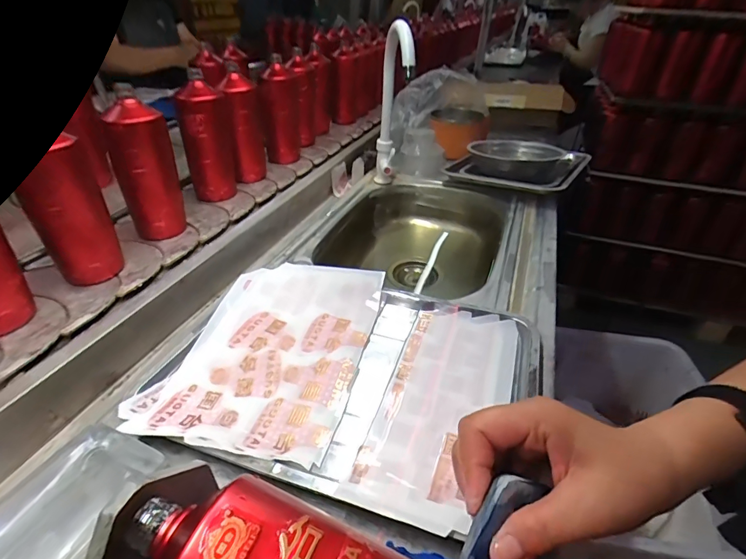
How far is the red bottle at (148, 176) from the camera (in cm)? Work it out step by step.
Edge pixels: (127, 95), (161, 240)
Real span ≈ 21.9 cm
Span in the image = sqrt((161 - 127)^2 + (240 - 95)^2) = 149 px
Focal length ≈ 420 px
Distance = focal length * real span / span in the image = 420 * 21.9 / 149 = 61.7 cm
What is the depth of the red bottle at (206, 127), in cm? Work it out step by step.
Edge pixels: (194, 68), (217, 202)
Real span ≈ 23.8 cm
Span in the image = sqrt((217 - 194)^2 + (202 - 68)^2) = 136 px
Distance = focal length * real span / span in the image = 420 * 23.8 / 136 = 73.5 cm
